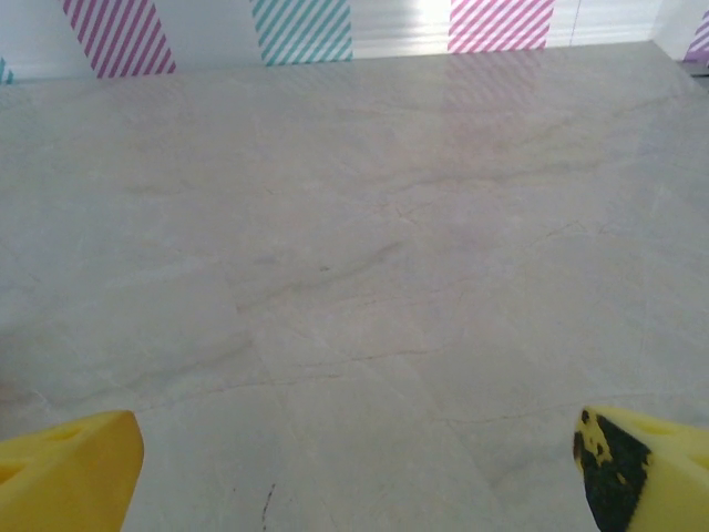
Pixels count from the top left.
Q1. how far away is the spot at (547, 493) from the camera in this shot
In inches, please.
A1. 6.1

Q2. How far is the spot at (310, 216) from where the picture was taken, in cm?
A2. 26.5

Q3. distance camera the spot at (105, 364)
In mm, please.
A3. 205

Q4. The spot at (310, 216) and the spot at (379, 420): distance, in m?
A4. 0.133

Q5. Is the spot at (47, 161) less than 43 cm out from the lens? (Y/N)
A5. Y

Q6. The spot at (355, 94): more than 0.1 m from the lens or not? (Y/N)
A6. Y

